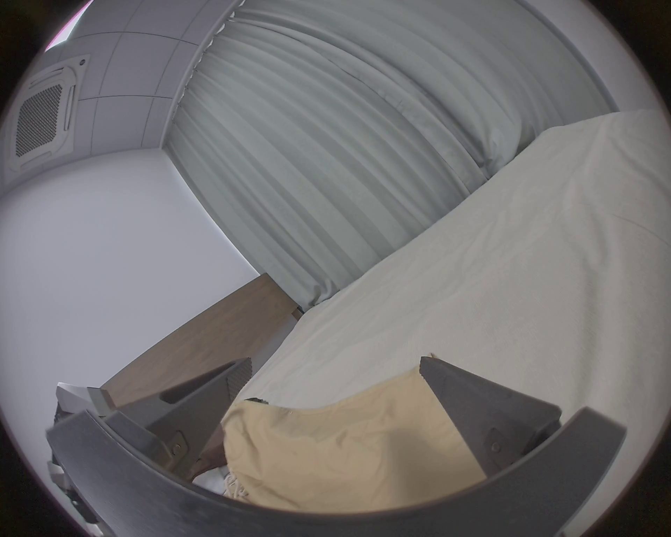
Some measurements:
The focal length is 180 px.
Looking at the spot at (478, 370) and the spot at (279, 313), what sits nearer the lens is the spot at (478, 370).
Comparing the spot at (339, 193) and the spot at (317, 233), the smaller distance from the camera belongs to the spot at (339, 193).
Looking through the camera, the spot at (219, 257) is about 1.302 m away.
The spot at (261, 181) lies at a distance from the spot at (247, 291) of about 0.790 m.
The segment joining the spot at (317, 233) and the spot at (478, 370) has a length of 1.119 m.
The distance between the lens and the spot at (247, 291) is 1.232 m.
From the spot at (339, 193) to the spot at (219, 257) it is 1.056 m.
